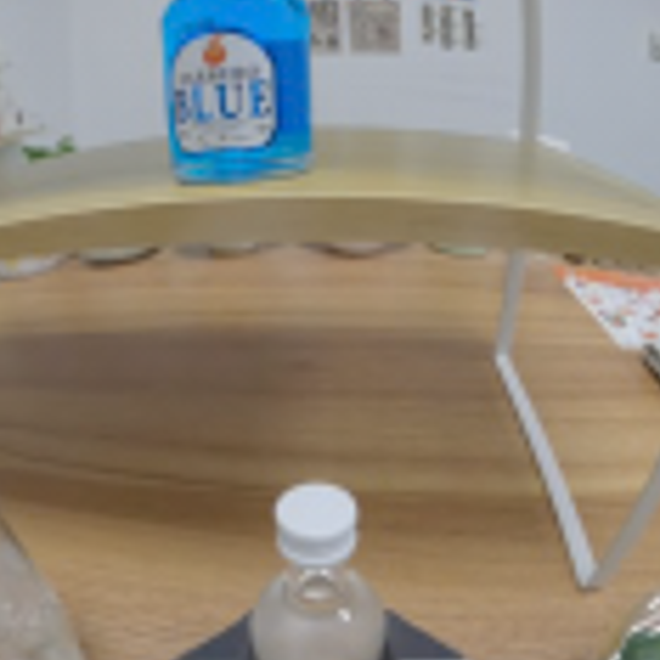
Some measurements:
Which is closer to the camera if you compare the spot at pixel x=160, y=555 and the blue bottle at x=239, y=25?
the blue bottle at x=239, y=25
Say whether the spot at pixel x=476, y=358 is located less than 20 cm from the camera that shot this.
no
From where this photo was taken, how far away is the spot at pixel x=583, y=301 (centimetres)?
about 45.4 cm
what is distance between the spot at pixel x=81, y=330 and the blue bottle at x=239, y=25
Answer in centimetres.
about 36.3 cm
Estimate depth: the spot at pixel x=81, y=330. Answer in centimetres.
about 39.6 cm
